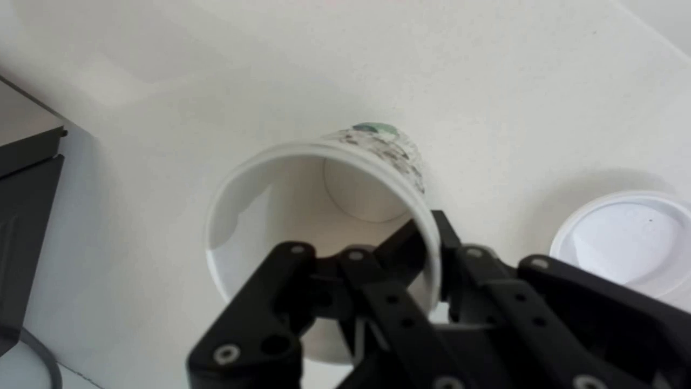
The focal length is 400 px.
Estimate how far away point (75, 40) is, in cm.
30.2
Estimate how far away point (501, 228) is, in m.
0.289
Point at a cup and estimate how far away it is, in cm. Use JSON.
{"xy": [337, 196], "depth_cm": 26.8}
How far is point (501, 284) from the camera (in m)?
0.103
